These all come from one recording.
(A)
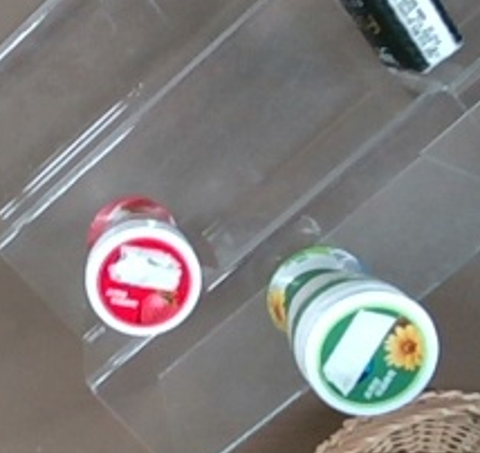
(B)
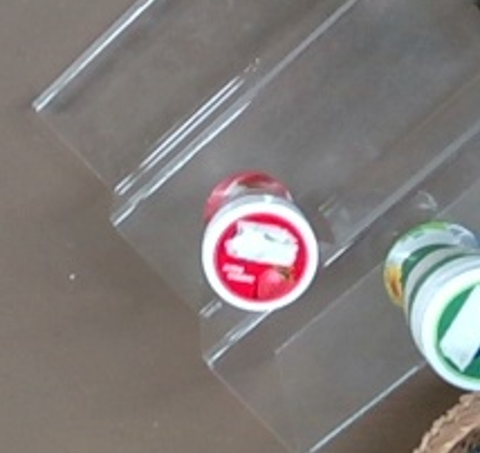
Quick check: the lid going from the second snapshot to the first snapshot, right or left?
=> Left.
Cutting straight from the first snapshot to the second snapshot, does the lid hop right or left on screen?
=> Right.
